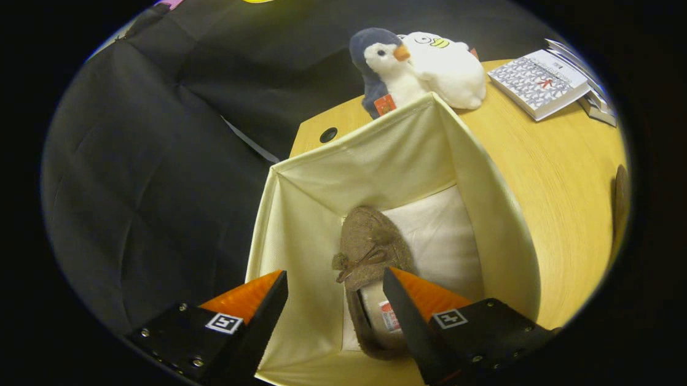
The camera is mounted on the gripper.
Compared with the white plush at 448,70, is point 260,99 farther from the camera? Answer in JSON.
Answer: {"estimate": true}
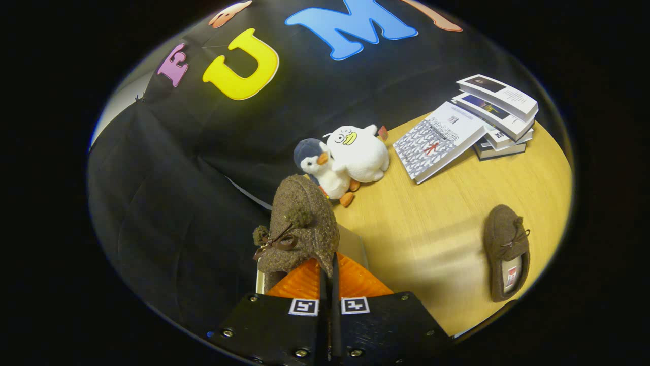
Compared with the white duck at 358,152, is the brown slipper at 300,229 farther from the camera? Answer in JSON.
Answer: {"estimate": false}
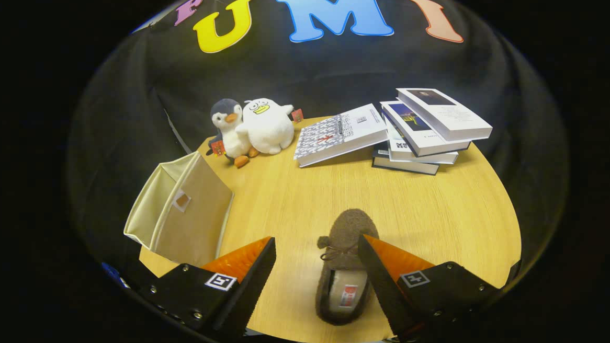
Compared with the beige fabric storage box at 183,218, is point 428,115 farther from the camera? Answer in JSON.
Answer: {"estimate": true}
